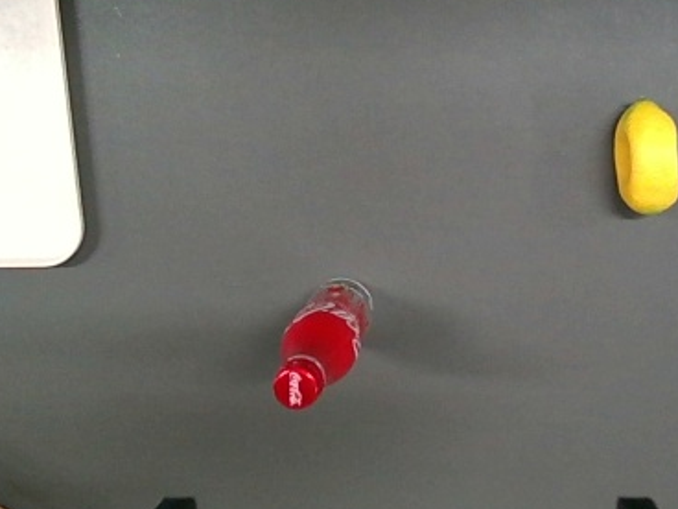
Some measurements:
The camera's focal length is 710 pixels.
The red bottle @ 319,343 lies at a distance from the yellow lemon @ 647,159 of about 0.275 metres.
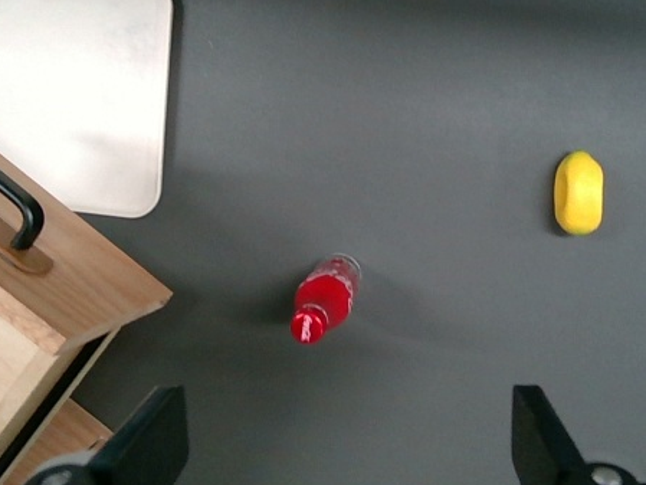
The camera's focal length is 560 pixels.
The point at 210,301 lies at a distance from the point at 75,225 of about 0.221 metres.
